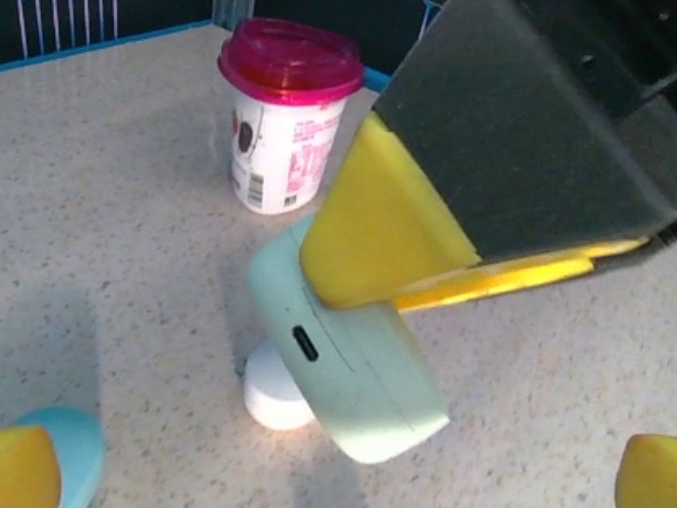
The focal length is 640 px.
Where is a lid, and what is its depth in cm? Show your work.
Pixel: (288, 64)
Edges: (222, 49), (362, 80)
Size in the image = √((362 − 222)² + (80 − 49)²) = 143 px
Actual size ≈ 9.1 cm
Depth = focal length × actual size / size in the image = 640 × 9.1 / 143 = 40.7 cm
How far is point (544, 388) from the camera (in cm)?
35.0
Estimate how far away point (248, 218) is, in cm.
43.4
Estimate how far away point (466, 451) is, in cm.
30.5
